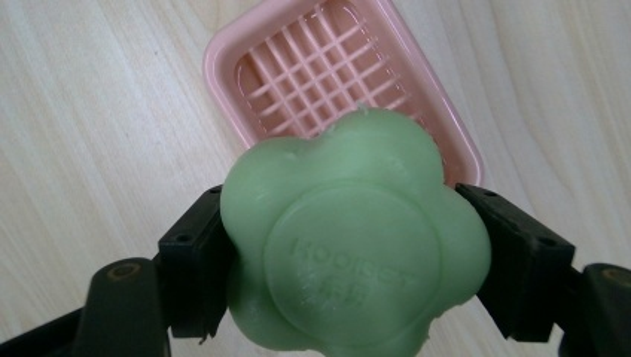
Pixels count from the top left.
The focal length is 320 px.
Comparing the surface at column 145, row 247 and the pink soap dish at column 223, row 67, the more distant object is the surface at column 145, row 247.
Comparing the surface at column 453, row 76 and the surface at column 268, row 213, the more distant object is the surface at column 453, row 76.
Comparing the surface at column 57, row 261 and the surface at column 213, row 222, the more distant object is the surface at column 57, row 261.
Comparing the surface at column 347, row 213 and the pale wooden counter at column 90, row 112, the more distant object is the pale wooden counter at column 90, row 112.
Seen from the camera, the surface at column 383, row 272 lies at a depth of 6.5cm.
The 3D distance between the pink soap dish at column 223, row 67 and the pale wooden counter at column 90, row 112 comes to 8.8cm.
